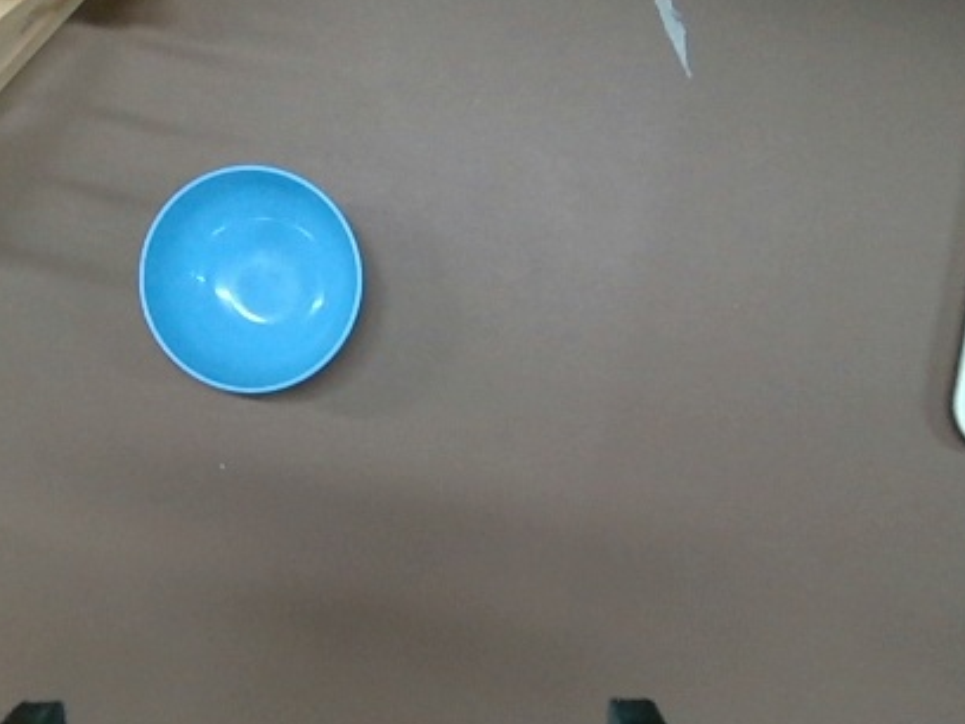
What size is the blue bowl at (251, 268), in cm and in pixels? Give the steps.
True size ≈ 13.6 cm
Edge pixels: (249, 166), (249, 391)
Apparent size = 391 - 166 = 225 px
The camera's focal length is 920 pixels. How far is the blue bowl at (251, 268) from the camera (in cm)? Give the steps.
Distance = focal length * true size / apparent size = 920 * 13.6 / 225 = 55.6 cm
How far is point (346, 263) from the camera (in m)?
0.559
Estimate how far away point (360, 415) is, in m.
0.596
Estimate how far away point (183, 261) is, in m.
0.566
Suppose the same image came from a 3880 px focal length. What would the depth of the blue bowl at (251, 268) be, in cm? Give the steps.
Distance = focal length * true size / apparent size = 3880 * 13.6 / 225 = 234.5 cm
